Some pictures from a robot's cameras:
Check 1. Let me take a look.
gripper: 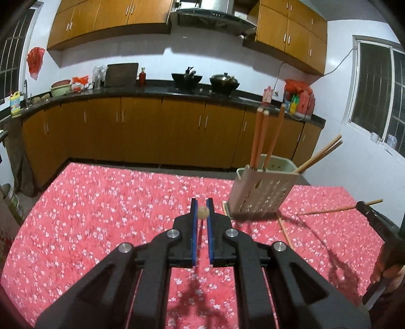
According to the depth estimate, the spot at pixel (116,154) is 55 in from the camera.
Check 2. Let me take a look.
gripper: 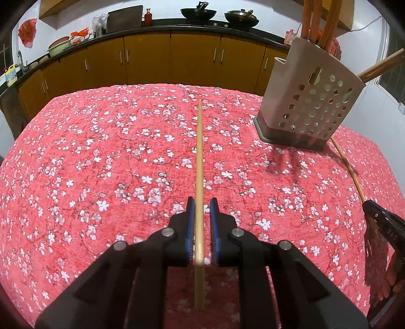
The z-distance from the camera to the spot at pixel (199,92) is 10 in.
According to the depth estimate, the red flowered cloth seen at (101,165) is 6 in from the camera.
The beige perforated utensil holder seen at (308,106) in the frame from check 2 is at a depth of 6 in.
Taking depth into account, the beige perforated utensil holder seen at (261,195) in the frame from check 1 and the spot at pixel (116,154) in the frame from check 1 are 59 in apart.
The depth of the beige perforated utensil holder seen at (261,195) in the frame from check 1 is 12 in.
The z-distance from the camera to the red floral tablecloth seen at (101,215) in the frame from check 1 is 11 in.
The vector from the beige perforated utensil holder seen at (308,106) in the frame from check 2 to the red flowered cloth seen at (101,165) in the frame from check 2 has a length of 10 in.
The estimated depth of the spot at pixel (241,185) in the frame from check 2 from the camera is 6 in.
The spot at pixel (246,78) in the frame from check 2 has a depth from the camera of 45 in.
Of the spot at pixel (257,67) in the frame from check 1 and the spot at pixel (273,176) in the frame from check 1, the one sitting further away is the spot at pixel (257,67) in the frame from check 1.
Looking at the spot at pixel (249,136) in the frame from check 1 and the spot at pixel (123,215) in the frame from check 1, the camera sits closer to the spot at pixel (123,215) in the frame from check 1.
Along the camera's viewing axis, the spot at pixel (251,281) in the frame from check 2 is 2 in out.
